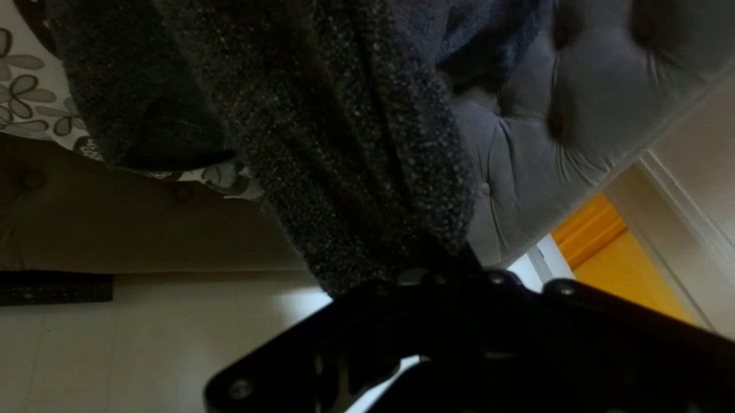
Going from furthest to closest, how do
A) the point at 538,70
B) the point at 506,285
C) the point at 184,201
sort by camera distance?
the point at 538,70
the point at 184,201
the point at 506,285

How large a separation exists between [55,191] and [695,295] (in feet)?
5.75

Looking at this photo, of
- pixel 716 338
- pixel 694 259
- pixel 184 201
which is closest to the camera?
pixel 716 338

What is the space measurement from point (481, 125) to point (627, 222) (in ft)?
4.06

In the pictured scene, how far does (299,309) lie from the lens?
2.305ft

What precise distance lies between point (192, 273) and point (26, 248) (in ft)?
0.74

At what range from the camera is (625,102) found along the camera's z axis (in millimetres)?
563

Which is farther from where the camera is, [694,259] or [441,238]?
[694,259]

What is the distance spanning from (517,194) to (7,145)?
70.2 cm

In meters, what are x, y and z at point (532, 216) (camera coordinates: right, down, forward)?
(0.276, 0.012, 0.717)

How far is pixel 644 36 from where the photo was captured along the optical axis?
0.54 meters

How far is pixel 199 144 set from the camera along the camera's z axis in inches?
18.11

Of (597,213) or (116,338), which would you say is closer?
(116,338)

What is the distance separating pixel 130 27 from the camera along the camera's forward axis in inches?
11.96

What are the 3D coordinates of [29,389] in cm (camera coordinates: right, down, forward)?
(-40.4, 21.4, 50.1)

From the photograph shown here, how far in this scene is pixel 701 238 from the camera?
140.8 centimetres

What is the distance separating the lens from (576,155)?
62.8 cm

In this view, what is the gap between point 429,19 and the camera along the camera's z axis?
1.413 ft

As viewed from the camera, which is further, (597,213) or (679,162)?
(597,213)

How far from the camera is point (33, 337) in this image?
1.747ft

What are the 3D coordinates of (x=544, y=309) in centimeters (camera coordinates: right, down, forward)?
(4.3, 2.5, 10.5)

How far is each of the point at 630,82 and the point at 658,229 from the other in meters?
1.25

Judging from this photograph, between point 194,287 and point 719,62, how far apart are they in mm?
762
